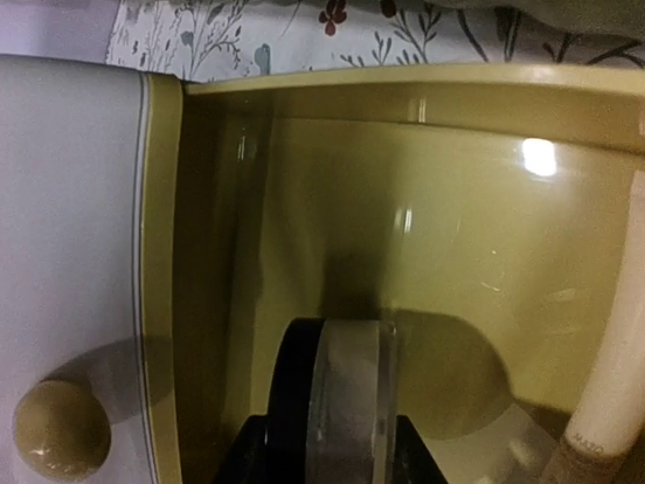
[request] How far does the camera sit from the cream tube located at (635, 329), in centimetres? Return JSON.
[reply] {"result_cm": 8.0}
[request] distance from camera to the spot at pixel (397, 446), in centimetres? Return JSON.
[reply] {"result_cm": 7.7}
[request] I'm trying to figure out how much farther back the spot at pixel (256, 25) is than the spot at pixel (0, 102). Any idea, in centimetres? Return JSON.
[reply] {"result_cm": 12.0}
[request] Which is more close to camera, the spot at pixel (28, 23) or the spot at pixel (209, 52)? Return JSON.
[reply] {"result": "spot at pixel (209, 52)"}
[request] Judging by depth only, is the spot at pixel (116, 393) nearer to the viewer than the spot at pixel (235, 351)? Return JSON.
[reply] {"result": true}
